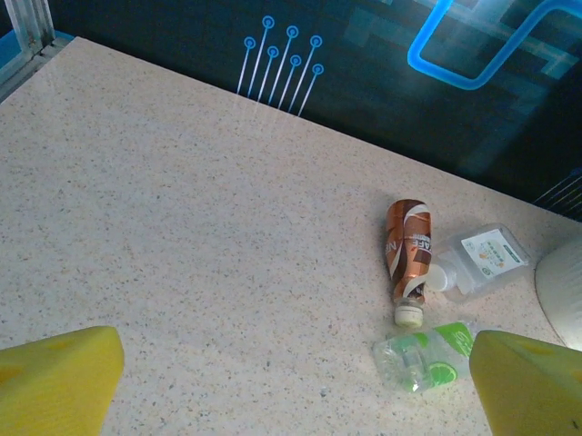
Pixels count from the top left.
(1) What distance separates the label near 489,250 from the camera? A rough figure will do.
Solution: ~488 millimeters
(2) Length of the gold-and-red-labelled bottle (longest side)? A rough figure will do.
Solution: ~165 millimeters
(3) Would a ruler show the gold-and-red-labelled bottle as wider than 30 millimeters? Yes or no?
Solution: Yes
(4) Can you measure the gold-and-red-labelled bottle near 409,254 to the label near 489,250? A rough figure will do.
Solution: ~137 millimeters
